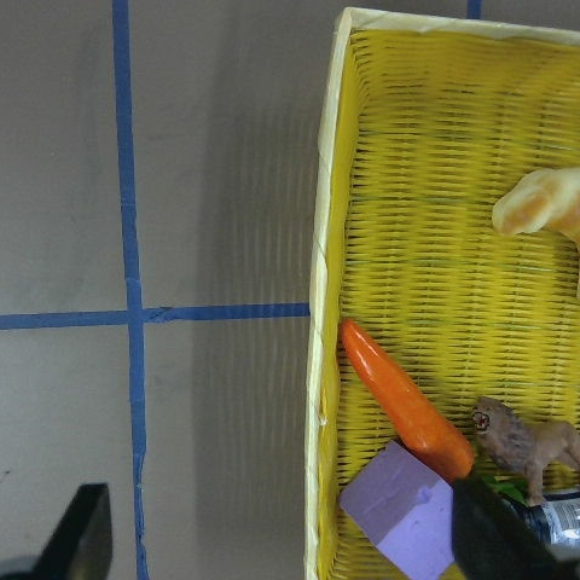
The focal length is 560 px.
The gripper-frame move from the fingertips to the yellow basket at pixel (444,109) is 12.7 centimeters to the right, 15.8 centimeters up and 23.8 centimeters forward.
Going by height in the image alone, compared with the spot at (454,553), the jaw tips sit higher.
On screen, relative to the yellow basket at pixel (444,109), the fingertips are lower.
